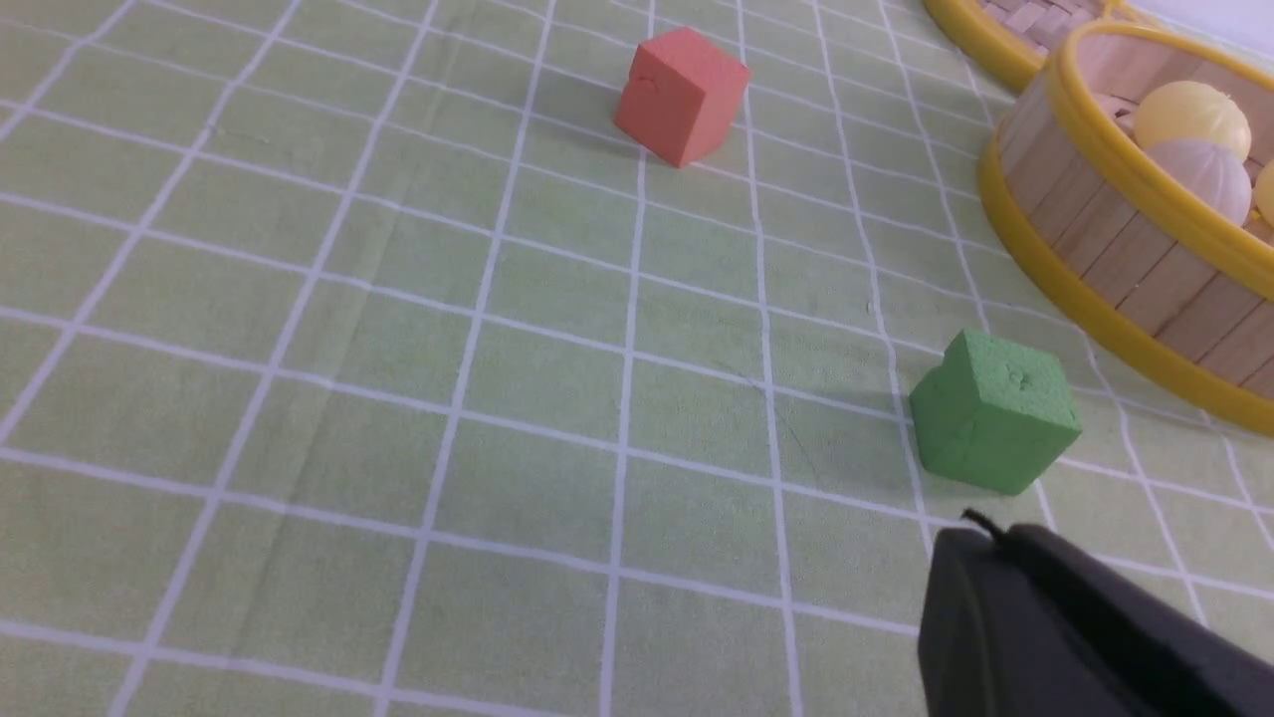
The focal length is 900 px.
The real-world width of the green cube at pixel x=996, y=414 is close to 2 inches.
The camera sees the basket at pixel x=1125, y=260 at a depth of 14 inches.
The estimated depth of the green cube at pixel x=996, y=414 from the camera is 11 inches.
